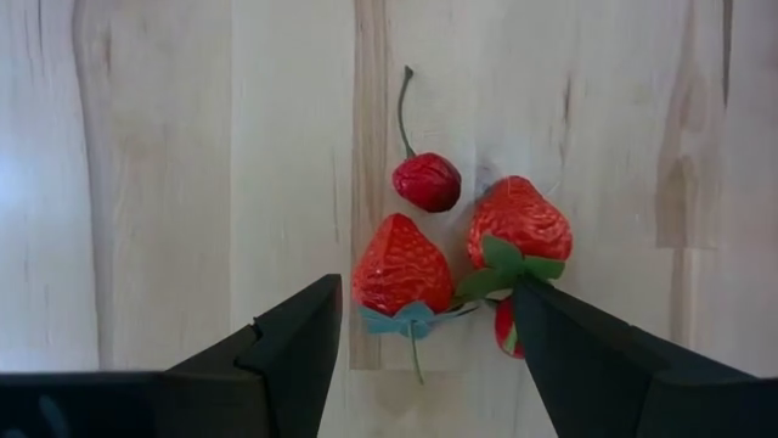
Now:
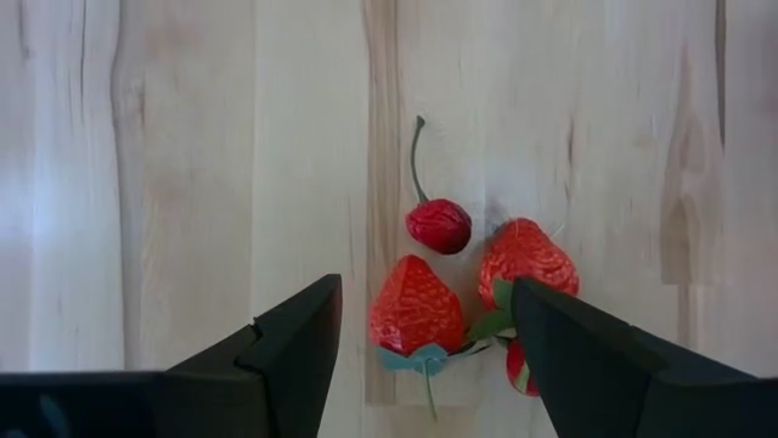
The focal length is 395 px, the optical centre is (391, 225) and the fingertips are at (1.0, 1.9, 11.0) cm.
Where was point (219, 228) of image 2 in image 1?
[196, 187]
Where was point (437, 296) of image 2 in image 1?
[423, 254]
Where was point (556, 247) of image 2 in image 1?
[549, 204]
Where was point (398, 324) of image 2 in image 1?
[383, 283]
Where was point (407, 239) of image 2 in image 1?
[394, 196]
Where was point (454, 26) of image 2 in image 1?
out of view
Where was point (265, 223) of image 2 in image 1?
[245, 181]
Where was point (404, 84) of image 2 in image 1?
[391, 33]
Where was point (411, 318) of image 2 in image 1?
[396, 276]
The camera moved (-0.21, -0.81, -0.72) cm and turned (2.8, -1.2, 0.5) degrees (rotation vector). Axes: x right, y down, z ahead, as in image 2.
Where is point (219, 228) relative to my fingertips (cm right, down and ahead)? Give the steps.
Same point in image 1: (196, 187)
Lens distortion: small
Without the rotation = (196, 187) rotated by (-2.8, 1.2, -0.5) degrees = (207, 208)
Parallax in y = 208 - 228 = -20 px
Pixels from centre = 208 - 225 = -17 px
Depth = (focal length * move down - pixels from centre * move ahead) / parallax = (395 * (-0.81) - (-17) * (-0.72)) / (-20) = (-319.95 - 12.24) / (-20) = -332.19 / (-20) = 16.6 cm
Right of the camera = (x - centre x) * depth / focal length = (219 - 391) * 16.6 / 395 = -7.2 cm
Down from the camera = (y - centre y) * depth / focal length = (228 - 225) * 16.6 / 395 = 0.1 cm
From the fingertips = (right, down, depth) - fingertips = (-7.2, 0.1, 16.6) - (1.0, 1.9, 11.0) = (-8.2, -1.8, 5.6) cm
Between the fingers? no
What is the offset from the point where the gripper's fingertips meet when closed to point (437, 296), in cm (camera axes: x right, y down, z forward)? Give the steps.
Same point in image 1: (423, 254)
Lens distortion: small
Without the rotation = (423, 254) rotated by (-2.8, 1.2, -0.5) degrees = (432, 273)
Parallax in y = 273 - 296 = -23 px
Pixels from centre = 273 - 225 = 48 px
Depth = (focal length * move down - pixels from centre * move ahead) / parallax = (395 * (-0.81) - 48 * (-0.72)) / (-23) = (-319.95 - (-34.56)) / (-23) = -285.39 / (-23) = 12.4 cm
Right of the camera = (x - centre x) * depth / focal length = (437 - 391) * 12.4 / 395 = 1.4 cm
Down from the camera = (y - centre y) * depth / focal length = (296 - 225) * 12.4 / 395 = 2.2 cm
From the fingertips = (right, down, depth) - fingertips = (1.4, 2.2, 12.4) - (1.0, 1.9, 11.0) = (0.4, 0.3, 1.4) cm
Between the fingers? maybe
